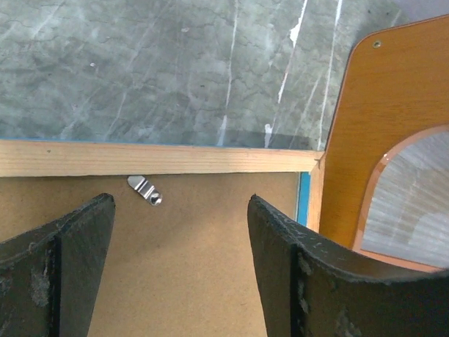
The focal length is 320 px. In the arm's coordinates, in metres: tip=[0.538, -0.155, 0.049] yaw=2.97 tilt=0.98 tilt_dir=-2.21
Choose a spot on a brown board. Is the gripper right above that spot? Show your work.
Brown board: at (177, 289)
Spot straight below the gripper: (152, 192)
Error right in the picture ≈ 0.021 m
Error up in the picture ≈ -0.061 m
Picture right, in the arm's axes = (cos(yaw), sin(yaw)) = (cos(2.97), sin(2.97)) = (-0.985, 0.171)
Picture up, in the arm's axes = (-sin(yaw), cos(yaw)) = (-0.171, -0.985)
Move = error right × picture right + error up × picture up = 0.021 × (-0.985, 0.171) + (-0.061) × (-0.171, -0.985) = (-0.010, 0.064) m
Target = tip + move = (0.538, -0.155) + (-0.010, 0.064) = (0.528, -0.091) m
Length of the move = √((-0.010)² + 0.064²) = 0.065 m
Lined up (within 0.02 m)? 0.065 ≥ 0.02, so no
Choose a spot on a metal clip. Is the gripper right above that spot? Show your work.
Metal clip: at (139, 183)
Spot straight below the gripper: (152, 192)
Error right in the picture ≈ -0.008 m
Error up in the picture ≈ 0.006 m
Picture right, in the arm's axes = (cos(yaw), sin(yaw)) = (cos(2.97), sin(2.97)) = (-0.985, 0.171)
Picture up, in the arm's axes = (-sin(yaw), cos(yaw)) = (-0.171, -0.985)
Move = error right × picture right + error up × picture up = -0.008 × (-0.985, 0.171) + 0.006 × (-0.171, -0.985) = (0.007, -0.007) m
Target = tip + move = (0.538, -0.155) + (0.007, -0.007) = (0.545, -0.162) m
Length of the move = √(0.007² + (-0.007)²) = 0.010 m
Lined up (within 0.02 m)? 0.010 < 0.02, so yes
